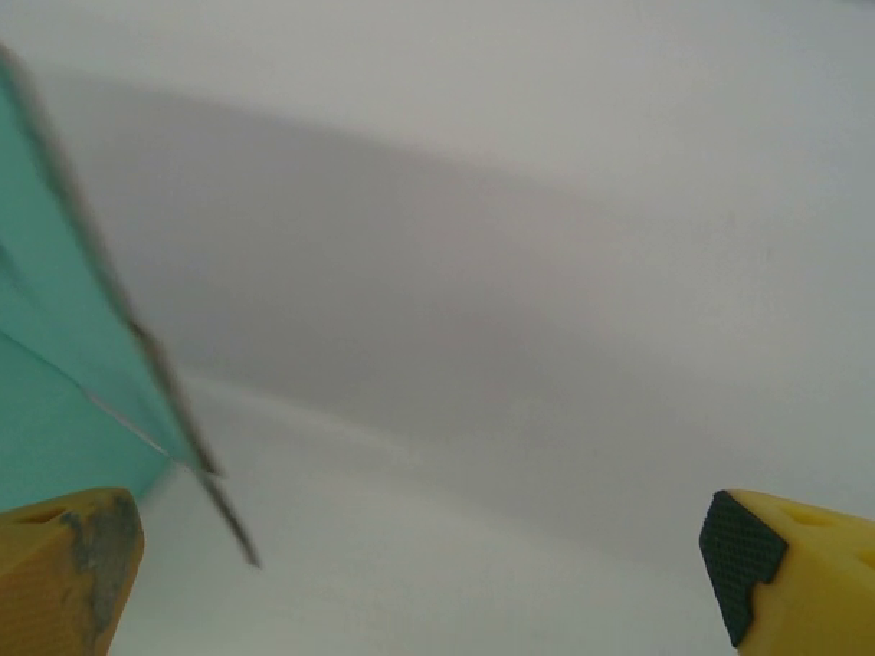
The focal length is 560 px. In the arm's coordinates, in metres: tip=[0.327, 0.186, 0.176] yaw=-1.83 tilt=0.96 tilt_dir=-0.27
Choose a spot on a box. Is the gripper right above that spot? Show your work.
Box: pixel (26, 369)
Going straight down, the gripper lands at: (416, 581)
Offset right in the picture ≈ -0.184 m
Offset up in the picture ≈ 0.090 m
Picture right, in the arm's axes = (cos(yaw), sin(yaw)) = (cos(-1.83), sin(-1.83)) = (-0.256, -0.967)
Picture up, in the arm's axes = (-sin(yaw), cos(yaw)) = (0.967, -0.256)
Move = offset right × picture right + offset up × picture up = -0.184 × (-0.256, -0.967) + 0.090 × (0.967, -0.256) = (0.134, 0.155) m
Target = tip + move = (0.327, 0.186) + (0.134, 0.155) = (0.461, 0.341) m
Distance to move = √(0.134² + 0.155²) = 0.205 m
Lined up (within 0.02 m)? 0.205 ≥ 0.02, so no
